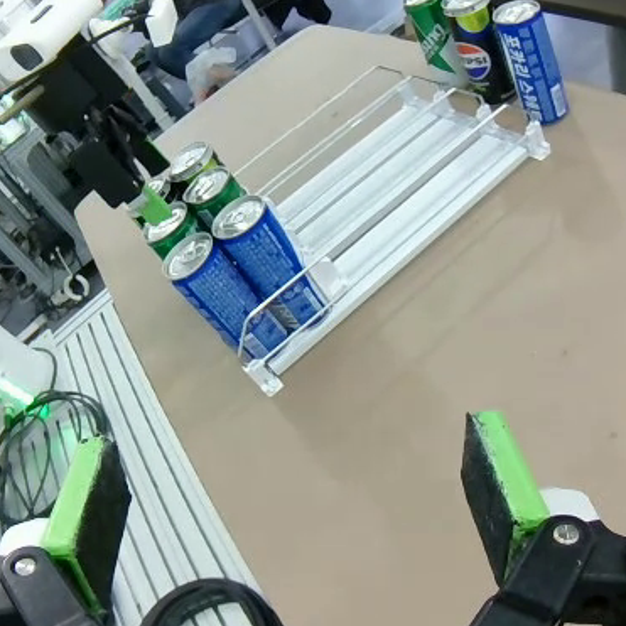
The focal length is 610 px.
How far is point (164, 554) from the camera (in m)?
0.667
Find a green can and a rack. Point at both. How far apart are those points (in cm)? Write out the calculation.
Green can: at (213, 188), depth: about 56.6 cm
Rack: at (363, 194), depth: about 68.4 cm
Gap across the image: about 14.9 cm
Depth gap = 68.4 - 56.6 = 11.8 cm
Distance = sqrt(gap across the image^2 + depth gap^2) = sqrt(14.9^2 + 11.8^2) = 19.0 cm
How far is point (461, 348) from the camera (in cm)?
49.6
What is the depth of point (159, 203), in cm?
51.4
